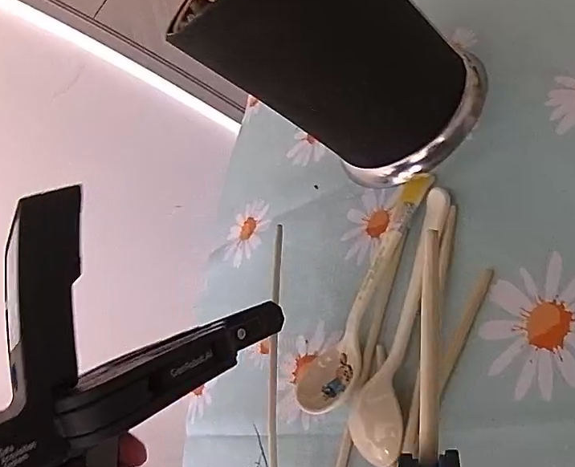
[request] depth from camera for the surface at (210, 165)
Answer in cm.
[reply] roughly 187.0 cm
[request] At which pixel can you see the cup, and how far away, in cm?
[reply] (333, 64), 24.5 cm
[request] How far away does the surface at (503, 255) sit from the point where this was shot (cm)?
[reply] roughly 22.9 cm
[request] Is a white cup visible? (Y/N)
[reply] N
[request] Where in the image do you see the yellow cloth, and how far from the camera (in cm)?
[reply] not in the image
